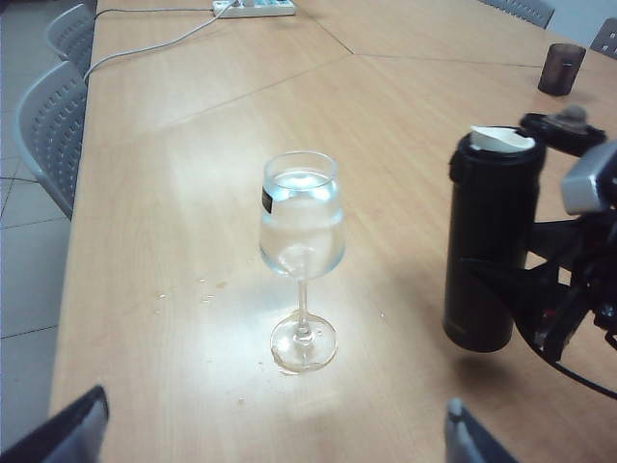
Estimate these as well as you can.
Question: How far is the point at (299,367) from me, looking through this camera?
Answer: 17.9 in.

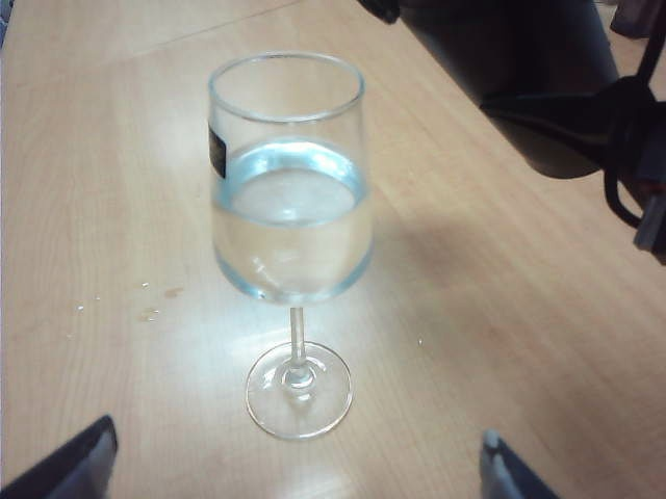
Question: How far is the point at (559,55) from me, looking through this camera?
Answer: 7.4 in.

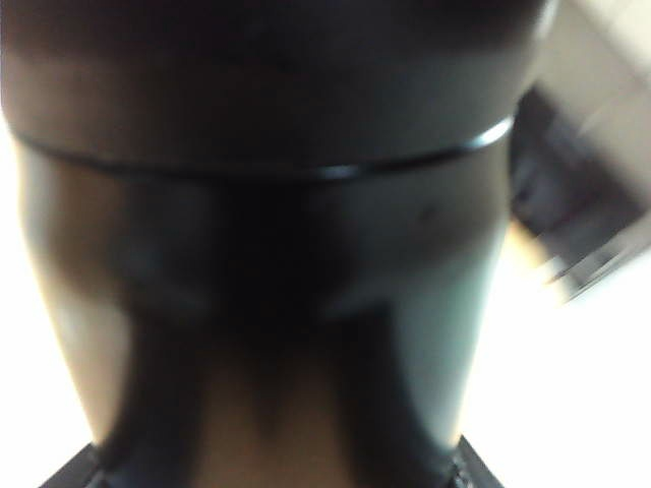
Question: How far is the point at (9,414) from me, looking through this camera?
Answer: 13.2 in.

